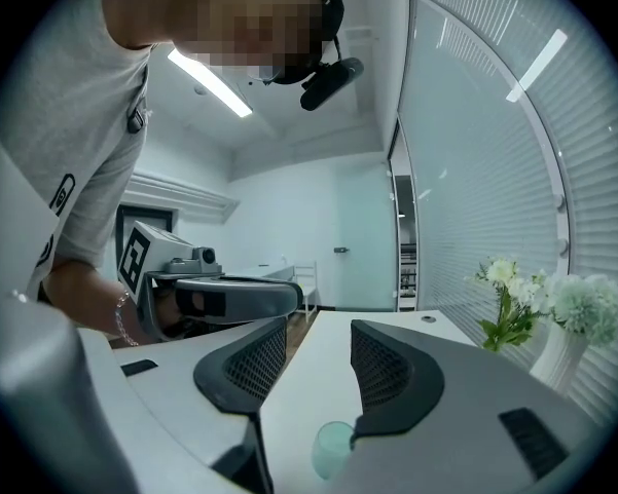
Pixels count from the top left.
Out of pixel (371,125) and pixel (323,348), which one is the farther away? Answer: pixel (371,125)
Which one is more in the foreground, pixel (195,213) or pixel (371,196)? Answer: pixel (371,196)
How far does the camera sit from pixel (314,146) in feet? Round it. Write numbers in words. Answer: eight feet
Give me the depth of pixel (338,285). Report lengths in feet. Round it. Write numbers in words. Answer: eight feet
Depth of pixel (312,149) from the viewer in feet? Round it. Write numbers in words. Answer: eight feet
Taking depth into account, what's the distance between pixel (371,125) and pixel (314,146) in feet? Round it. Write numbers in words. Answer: three feet
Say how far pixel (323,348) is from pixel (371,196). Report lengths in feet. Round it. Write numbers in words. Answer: seven feet
